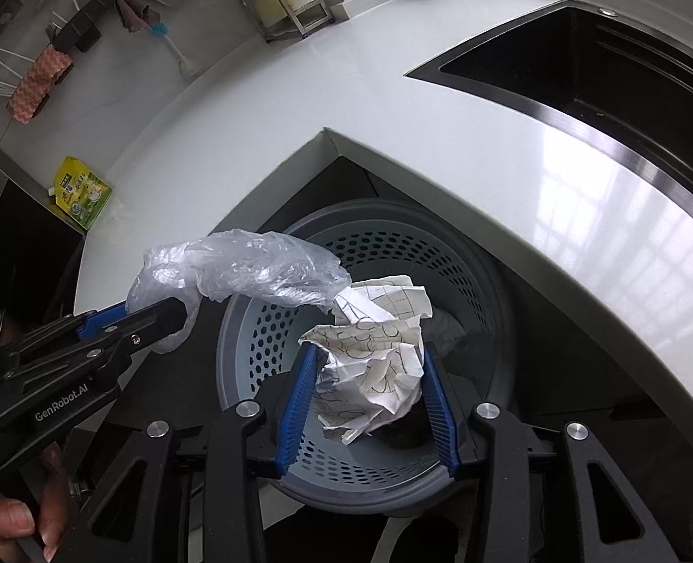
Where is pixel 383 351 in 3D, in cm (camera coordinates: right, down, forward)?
(1.4, 2.6, 11.2)

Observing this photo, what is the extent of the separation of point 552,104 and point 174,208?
1.896 ft

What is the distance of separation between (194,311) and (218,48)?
2.451 ft

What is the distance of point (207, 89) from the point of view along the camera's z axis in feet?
1.893

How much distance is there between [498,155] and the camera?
0.162 metres

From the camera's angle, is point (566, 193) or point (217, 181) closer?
point (566, 193)

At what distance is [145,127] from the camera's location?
0.571m

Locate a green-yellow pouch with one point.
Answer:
(83, 192)

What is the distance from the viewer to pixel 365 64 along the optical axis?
0.954 feet

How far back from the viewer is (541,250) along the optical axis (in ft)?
0.420

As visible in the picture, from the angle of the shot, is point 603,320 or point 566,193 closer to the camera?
point 603,320

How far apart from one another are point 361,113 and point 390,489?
302 mm

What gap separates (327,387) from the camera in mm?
108

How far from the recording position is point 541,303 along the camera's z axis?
179 millimetres

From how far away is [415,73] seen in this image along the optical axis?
241 mm

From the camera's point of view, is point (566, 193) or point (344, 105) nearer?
point (566, 193)

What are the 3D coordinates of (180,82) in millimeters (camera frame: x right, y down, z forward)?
(-419, -485, 553)

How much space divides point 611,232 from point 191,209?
1.165ft
